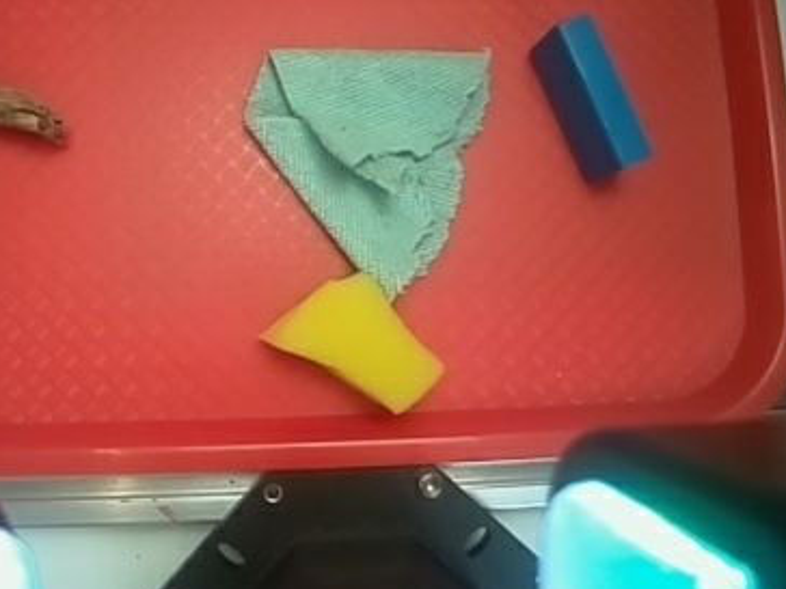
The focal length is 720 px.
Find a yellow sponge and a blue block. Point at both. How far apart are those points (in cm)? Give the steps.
Yellow sponge: at (355, 341), depth: about 26.0 cm
Blue block: at (588, 100), depth: about 26.6 cm
Gap across the image: about 12.7 cm
Depth gap = 26.6 - 26.0 = 0.6 cm
Straight-line distance = sqrt(gap across the image^2 + depth gap^2) = sqrt(12.7^2 + 0.6^2) = 12.7 cm
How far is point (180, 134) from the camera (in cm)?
28.8
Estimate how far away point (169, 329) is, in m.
0.283
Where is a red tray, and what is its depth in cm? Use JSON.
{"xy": [288, 443], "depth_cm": 27.1}
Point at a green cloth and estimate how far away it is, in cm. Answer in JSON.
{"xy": [376, 145], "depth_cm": 27.5}
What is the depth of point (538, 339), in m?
0.285
